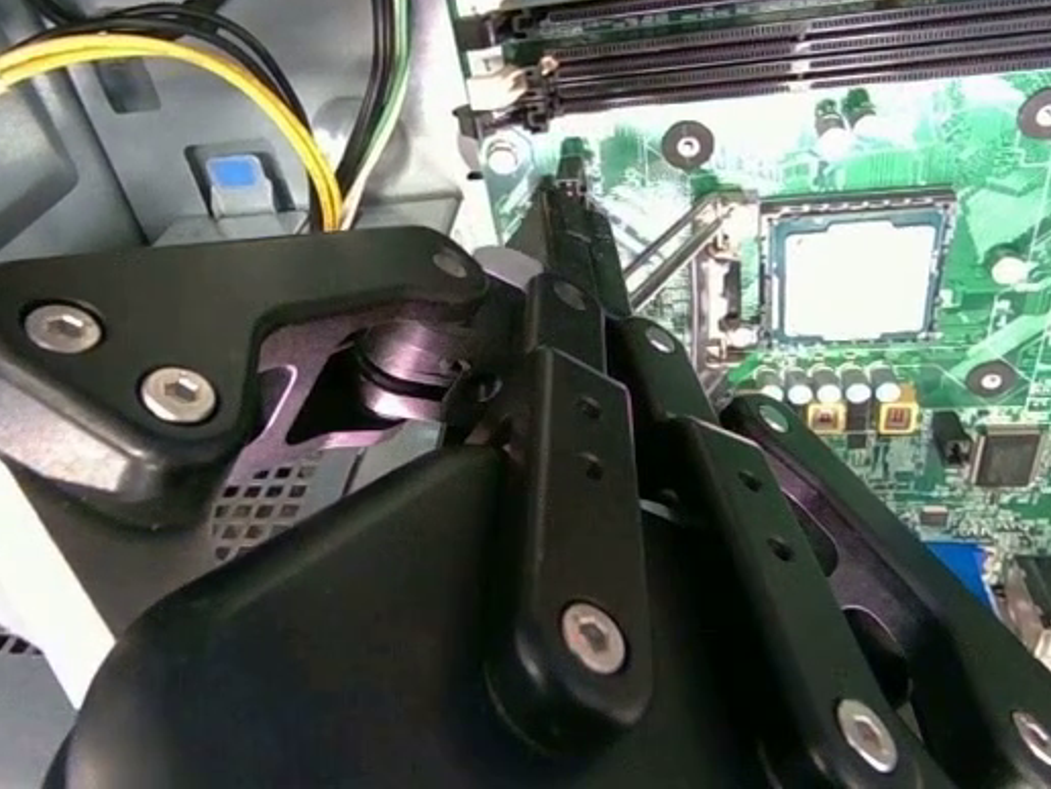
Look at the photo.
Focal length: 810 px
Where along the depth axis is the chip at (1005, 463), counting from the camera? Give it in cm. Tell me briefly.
The chip at (1005, 463) is at a depth of 22.5 centimetres.
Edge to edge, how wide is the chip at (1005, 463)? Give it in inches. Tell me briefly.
The chip at (1005, 463) is roughly 0.6 inches across.
